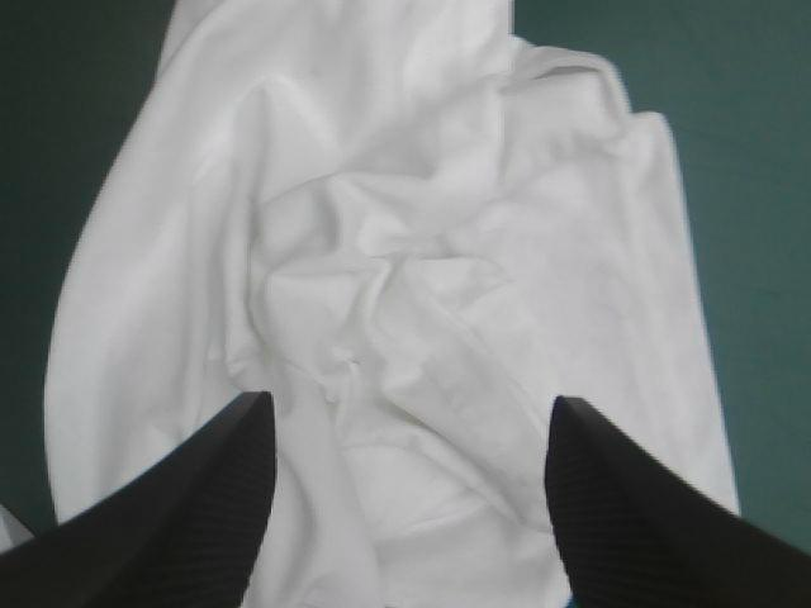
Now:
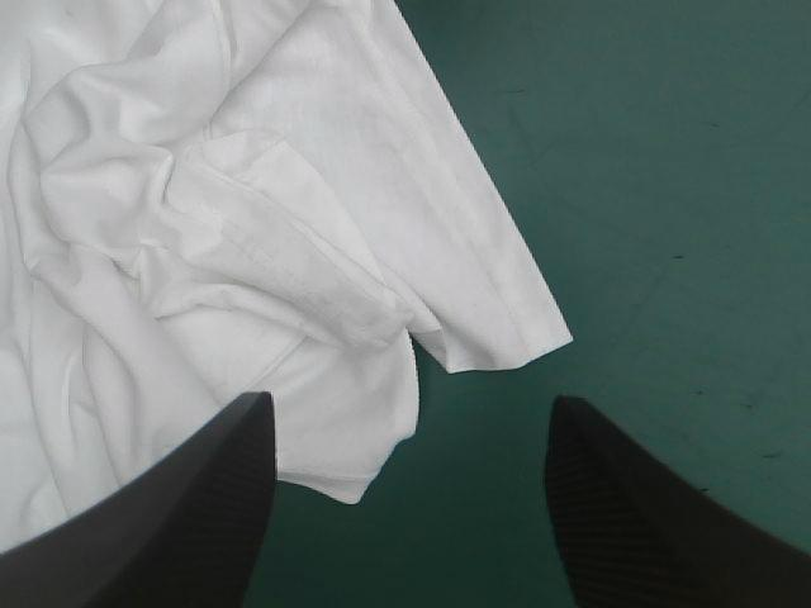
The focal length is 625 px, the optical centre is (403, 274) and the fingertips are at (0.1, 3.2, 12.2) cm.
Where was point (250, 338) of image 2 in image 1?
[419, 483]
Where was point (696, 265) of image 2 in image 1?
out of view
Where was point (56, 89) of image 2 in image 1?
[308, 186]
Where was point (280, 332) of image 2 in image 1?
[450, 482]
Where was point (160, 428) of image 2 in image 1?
[322, 578]
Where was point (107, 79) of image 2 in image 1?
[369, 192]
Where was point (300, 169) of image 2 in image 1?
[519, 315]
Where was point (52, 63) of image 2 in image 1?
[291, 136]
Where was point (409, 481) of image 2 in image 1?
out of view
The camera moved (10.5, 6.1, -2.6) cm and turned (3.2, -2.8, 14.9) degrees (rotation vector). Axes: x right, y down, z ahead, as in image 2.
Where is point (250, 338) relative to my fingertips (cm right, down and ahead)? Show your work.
Match in image 1: (419, 483)
Lens distortion: small
With the camera's turn undone = (419, 483) rotated by (-3.2, 2.8, -14.9) degrees = (509, 508)
Disparity in x = 509 − 250 = 259 px
Pixels from centre = 509 − 403 = 106 px
Depth = (focal length × move right − pixels from centre × move ahead) / disparity = (625 × 10.5 − 106 × (-2.6)) / 259 = (6562.5 − (-275.6)) / 259 = 6838.1 / 259 = 26.4 cm
Right of the camera = (x − centre x) × depth / focal length = (250 − 403) × 26.4 / 625 = -6.5 cm
Down from the camera = (y − centre y) × depth / focal length = (338 − 274) × 26.4 / 625 = 2.7 cm
From the fingertips = (right, down, depth) − fingertips = (-6.5, 2.7, 26.4) − (0.1, 3.2, 12.2) = (-6.6, -0.5, 14.2) cm
Between the fingers? no
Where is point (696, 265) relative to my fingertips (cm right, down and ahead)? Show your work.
Match in image 1: out of view, so can't triangulate
Depth by eye ≈ 25.9 cm
Right of the camera = (x − centre x) × depth / focal length = (696 − 403) × 25.9 / 625 = 12.1 cm
Down from the camera = (y − centre y) × depth / focal length = (265 − 274) × 25.9 / 625 = -0.4 cm
From the fingertips = (right, down, depth) − fingertips = (12.1, -0.4, 25.9) − (0.1, 3.2, 12.2) = (12.0, -3.6, 13.7) cm
Between the fingers? no
